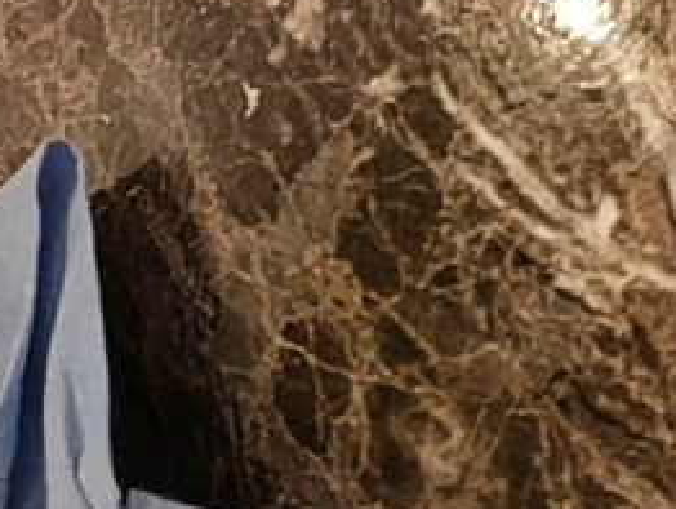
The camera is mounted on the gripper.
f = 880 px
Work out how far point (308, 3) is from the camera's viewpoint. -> Somewhere near 0.140 meters.
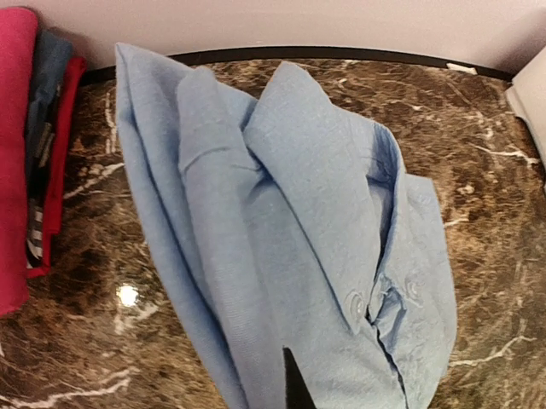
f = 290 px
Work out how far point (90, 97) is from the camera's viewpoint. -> Somewhere near 0.246 meters.
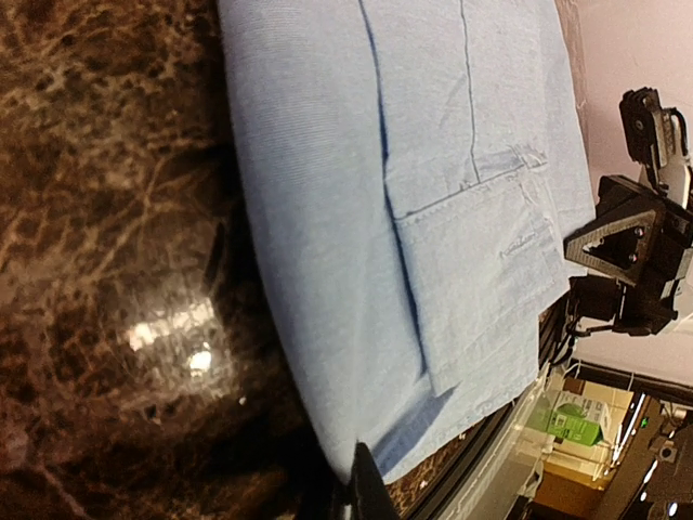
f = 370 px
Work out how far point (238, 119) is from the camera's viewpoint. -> Somewhere near 0.058 meters.
